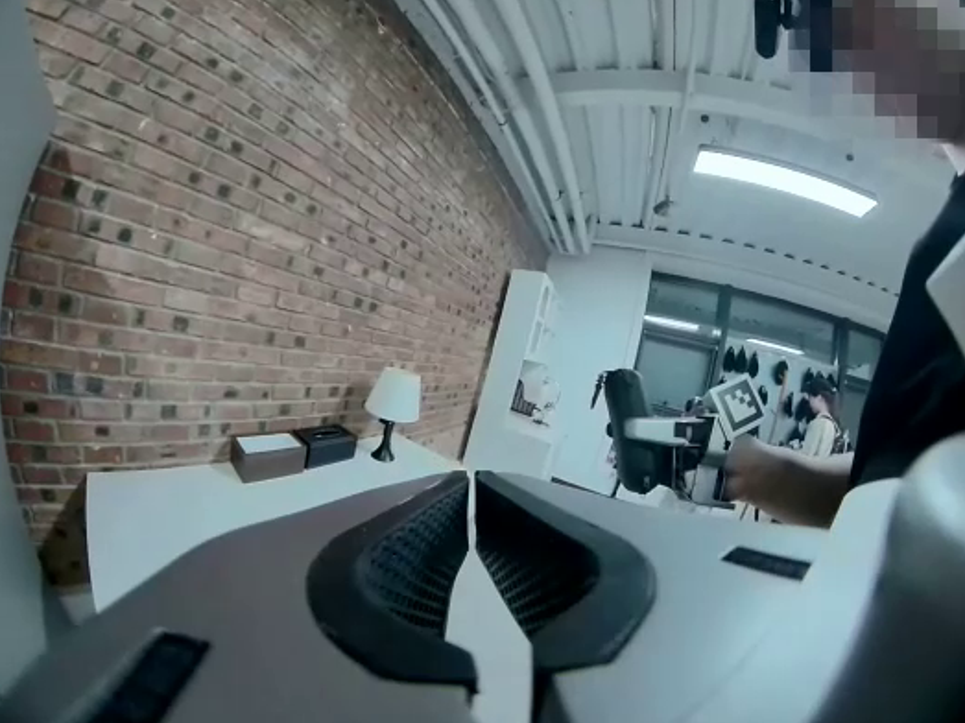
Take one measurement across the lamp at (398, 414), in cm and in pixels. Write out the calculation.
True size ≈ 17.3 cm
Edge pixels: (371, 414), (417, 414)
Size in the image = 417 - 371 = 46 px
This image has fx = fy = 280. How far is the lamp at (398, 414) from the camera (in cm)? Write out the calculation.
Depth = focal length · true size / size in the image = 280 · 17.3 / 46 = 105.3 cm
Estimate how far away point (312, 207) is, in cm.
78.1
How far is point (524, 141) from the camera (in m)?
1.60
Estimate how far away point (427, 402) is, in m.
1.58
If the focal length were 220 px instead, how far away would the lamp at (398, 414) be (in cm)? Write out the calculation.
Depth = focal length · true size / size in the image = 220 · 17.3 / 46 = 82.7 cm
